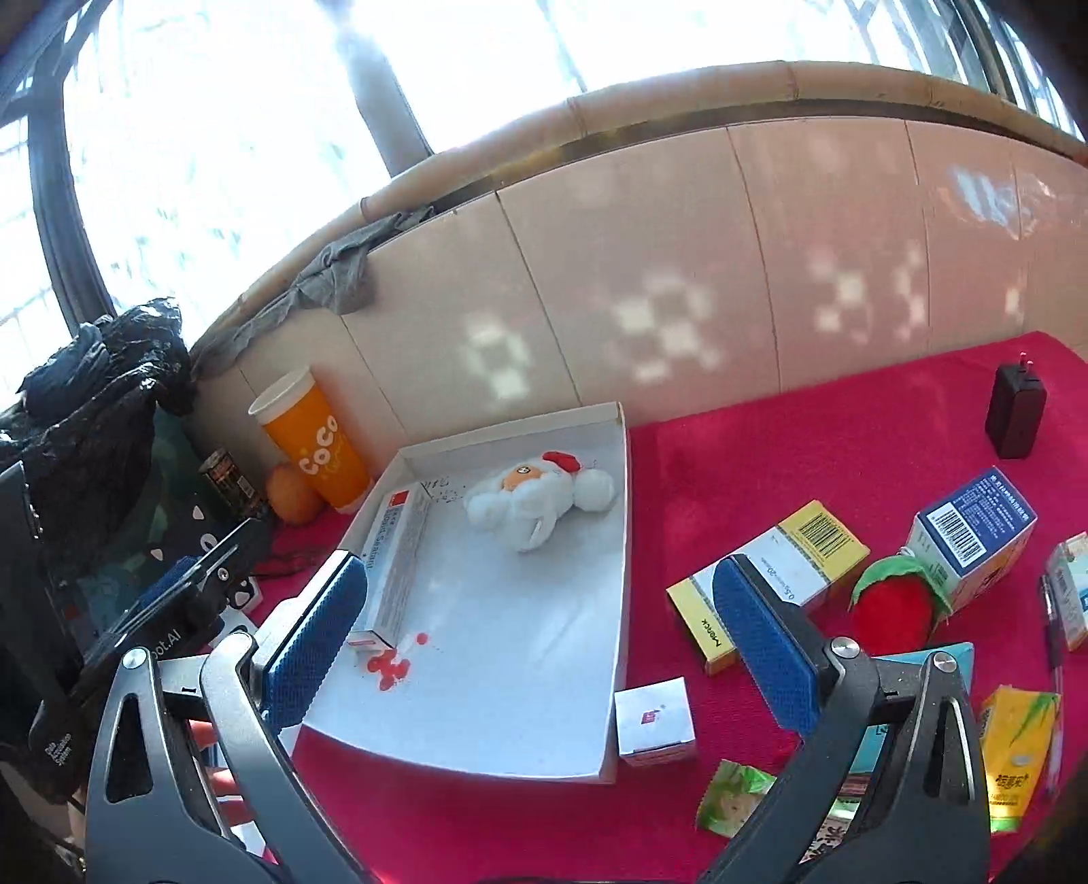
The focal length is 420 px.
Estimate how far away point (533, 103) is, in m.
0.370
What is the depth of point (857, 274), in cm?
27.7
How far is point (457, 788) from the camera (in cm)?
18.1
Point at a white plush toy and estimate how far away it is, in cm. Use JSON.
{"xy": [523, 502], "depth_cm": 28.3}
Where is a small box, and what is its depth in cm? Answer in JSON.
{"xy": [655, 729], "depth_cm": 14.1}
